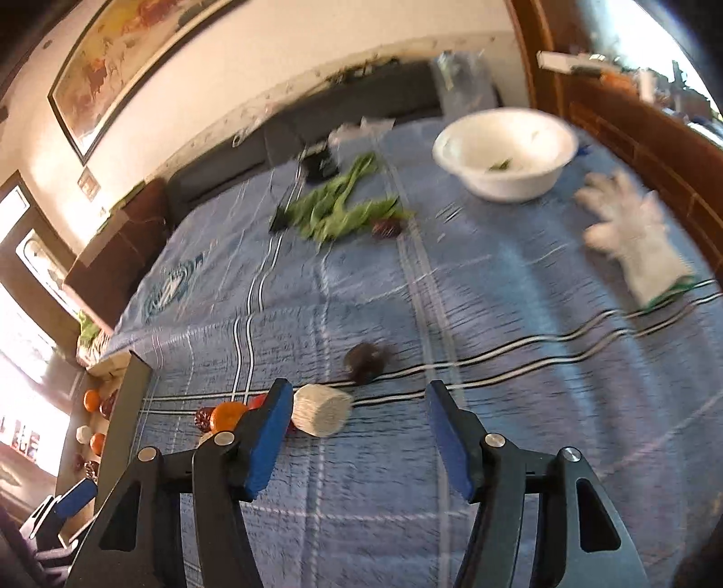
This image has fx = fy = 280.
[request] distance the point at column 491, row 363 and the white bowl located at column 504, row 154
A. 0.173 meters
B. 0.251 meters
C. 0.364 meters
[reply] B
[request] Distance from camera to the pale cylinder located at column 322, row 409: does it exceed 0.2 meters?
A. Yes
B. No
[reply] B
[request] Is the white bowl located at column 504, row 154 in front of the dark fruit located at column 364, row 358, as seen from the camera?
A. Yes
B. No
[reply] B
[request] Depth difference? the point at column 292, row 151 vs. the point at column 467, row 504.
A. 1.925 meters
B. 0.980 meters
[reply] B
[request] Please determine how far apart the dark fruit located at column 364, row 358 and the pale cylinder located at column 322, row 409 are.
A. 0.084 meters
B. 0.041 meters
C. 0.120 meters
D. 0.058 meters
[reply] B
